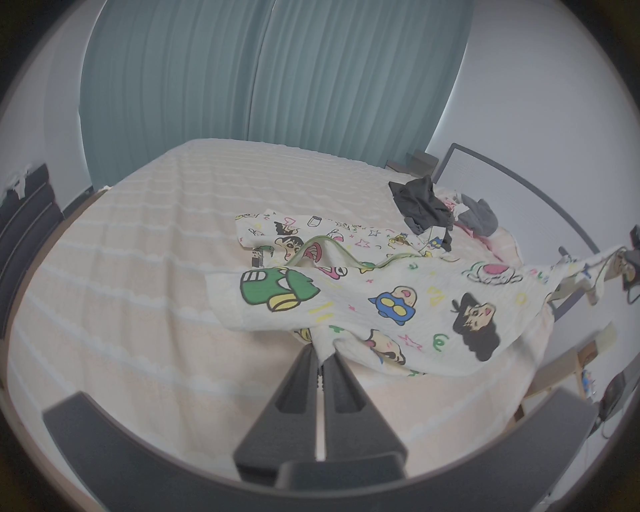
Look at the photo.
The spot at (336, 213) — depth?
0.444 metres
depth check: the spot at (394, 192) vs the spot at (229, 133), which is farther
The spot at (229, 133)
Give the depth of the spot at (238, 373) relative to the camera.
0.144 metres
Estimate depth: the spot at (365, 99).
1.069 metres
distance camera the spot at (465, 213)
0.669 metres
Please give distance of the spot at (336, 213) from the spot at (229, 133).
1.240 metres
How much distance separates the camera from the spot at (384, 220)?
0.485 metres
